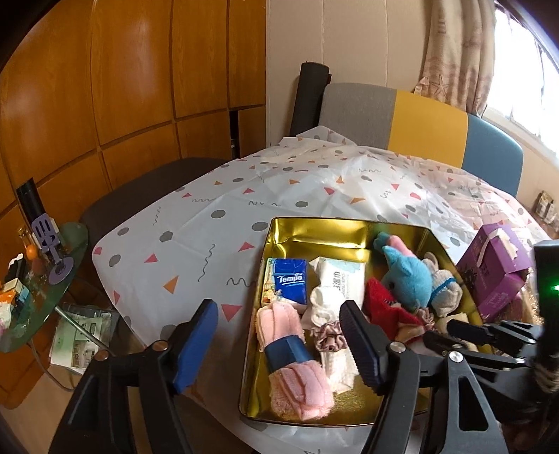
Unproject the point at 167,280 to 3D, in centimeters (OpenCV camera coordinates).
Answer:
(-16.8, 7.8, 28.7)

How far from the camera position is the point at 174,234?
0.383 meters

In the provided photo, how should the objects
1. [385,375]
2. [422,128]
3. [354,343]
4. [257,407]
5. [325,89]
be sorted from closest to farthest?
[385,375], [354,343], [257,407], [422,128], [325,89]

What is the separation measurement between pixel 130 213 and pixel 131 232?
0.116 meters

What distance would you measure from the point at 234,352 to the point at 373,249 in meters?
0.267

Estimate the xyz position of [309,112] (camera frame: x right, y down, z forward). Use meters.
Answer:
(0.167, -0.643, 1.082)

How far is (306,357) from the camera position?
0.169m

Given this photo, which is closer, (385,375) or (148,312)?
(385,375)

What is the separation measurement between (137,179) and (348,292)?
0.802 m

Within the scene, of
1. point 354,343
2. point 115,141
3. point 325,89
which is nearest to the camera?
point 354,343

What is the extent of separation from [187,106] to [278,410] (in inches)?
44.32

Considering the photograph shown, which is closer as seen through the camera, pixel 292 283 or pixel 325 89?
pixel 292 283

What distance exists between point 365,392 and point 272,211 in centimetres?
36.2

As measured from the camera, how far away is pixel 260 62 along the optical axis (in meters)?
1.161

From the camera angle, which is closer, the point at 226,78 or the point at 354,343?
the point at 354,343

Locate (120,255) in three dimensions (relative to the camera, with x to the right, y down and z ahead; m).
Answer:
(-0.305, 0.048, 0.332)

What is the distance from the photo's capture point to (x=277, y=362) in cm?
16.3

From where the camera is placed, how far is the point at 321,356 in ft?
0.598

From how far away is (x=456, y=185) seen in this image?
637mm

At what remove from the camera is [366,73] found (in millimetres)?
956

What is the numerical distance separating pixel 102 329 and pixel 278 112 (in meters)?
1.560

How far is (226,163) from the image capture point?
2.386 ft

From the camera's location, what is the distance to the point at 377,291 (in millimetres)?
227
